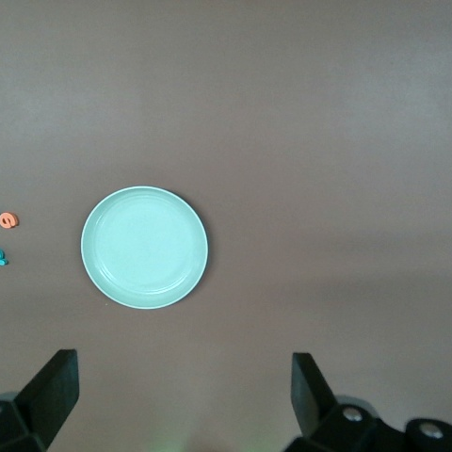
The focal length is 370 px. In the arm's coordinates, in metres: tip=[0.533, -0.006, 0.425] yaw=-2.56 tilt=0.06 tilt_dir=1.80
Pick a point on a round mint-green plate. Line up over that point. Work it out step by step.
Round mint-green plate: at (144, 244)
Going straight down, the gripper lands at: (208, 219)
Gap right in the picture ~ -0.103 m
Gap up in the picture ~ -0.039 m
Picture right, in the arm's axes = (cos(yaw), sin(yaw)) = (cos(-2.56), sin(-2.56)) = (-0.836, -0.549)
Picture up, in the arm's axes = (-sin(yaw), cos(yaw)) = (0.549, -0.836)
Move = gap right * picture right + gap up * picture up = -0.103 * (-0.836, -0.549) + (-0.039) * (0.549, -0.836) = (0.065, 0.089) m
Target = tip + move = (0.533, -0.006) + (0.065, 0.089) = (0.598, 0.083) m
Length of the move = sqrt(0.065**2 + 0.089**2) = 0.110 m
Lined up before moving (within 0.02 m)? 0.110 >= 0.02, so no
